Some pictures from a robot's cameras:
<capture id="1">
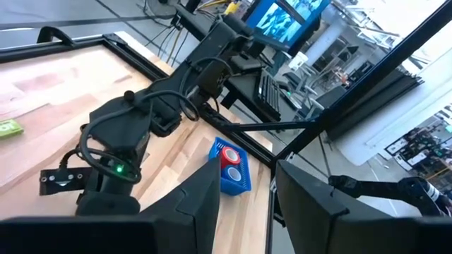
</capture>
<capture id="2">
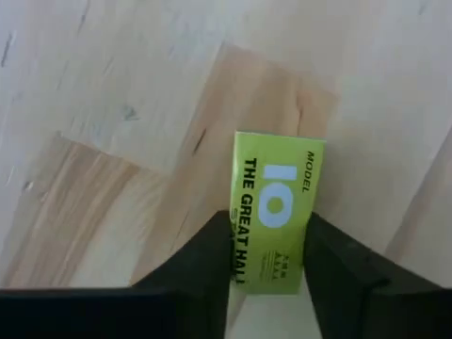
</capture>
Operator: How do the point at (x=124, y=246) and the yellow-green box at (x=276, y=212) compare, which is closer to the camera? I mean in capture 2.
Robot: The yellow-green box at (x=276, y=212)
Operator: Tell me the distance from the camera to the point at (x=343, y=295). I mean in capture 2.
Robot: 68 mm
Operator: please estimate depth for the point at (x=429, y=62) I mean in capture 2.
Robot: 107 mm
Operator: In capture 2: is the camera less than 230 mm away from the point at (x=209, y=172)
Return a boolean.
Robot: True
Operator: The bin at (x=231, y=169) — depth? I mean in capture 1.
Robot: 684 mm
